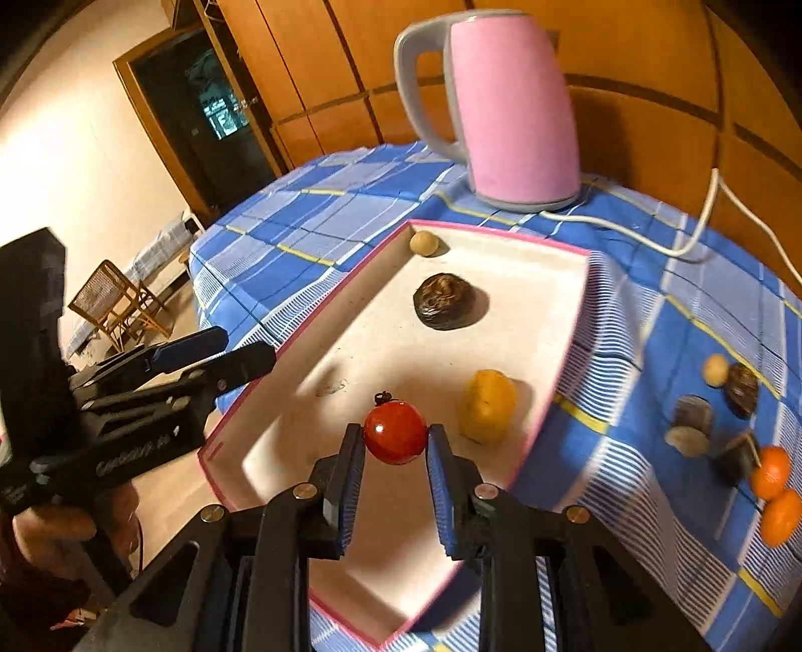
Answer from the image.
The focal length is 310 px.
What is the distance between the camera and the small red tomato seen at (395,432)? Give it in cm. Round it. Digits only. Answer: 11
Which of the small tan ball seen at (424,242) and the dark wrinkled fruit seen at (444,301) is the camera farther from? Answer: small tan ball
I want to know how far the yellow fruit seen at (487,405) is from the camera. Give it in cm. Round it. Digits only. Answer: 16
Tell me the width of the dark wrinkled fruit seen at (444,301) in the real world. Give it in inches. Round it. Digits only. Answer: 2
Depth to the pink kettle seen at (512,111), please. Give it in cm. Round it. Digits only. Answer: 22
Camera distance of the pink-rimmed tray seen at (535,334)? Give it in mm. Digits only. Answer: 210
